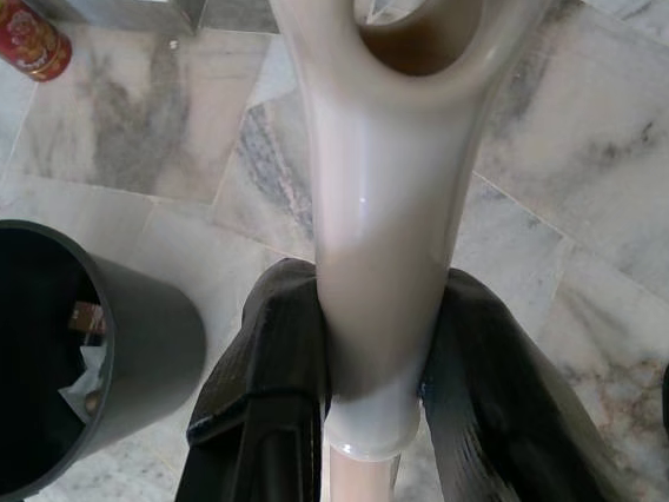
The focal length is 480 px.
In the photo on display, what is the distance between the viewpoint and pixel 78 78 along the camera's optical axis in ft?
2.99

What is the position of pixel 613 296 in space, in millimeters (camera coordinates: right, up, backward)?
(388, -63, -662)

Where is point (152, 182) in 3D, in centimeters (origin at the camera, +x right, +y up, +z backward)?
(-31.5, 11.9, -82.9)

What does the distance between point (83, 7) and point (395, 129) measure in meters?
1.02

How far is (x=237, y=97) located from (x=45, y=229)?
425 mm

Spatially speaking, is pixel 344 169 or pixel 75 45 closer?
pixel 344 169

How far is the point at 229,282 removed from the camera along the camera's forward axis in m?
0.76

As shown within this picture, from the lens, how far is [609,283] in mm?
666

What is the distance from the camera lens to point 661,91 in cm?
69.6

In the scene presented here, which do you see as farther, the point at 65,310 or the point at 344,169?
the point at 65,310

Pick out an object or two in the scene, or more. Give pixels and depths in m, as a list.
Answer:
- cream plastic handle (384, 206): 0.063 m

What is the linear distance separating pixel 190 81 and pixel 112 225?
11.37 inches

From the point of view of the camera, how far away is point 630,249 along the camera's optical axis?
66.9 cm

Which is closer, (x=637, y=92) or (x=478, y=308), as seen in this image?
(x=478, y=308)

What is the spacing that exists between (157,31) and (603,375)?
36.50 inches

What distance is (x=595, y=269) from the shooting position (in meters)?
0.67

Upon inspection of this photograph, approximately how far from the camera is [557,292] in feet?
2.21

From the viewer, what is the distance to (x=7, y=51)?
82.9cm
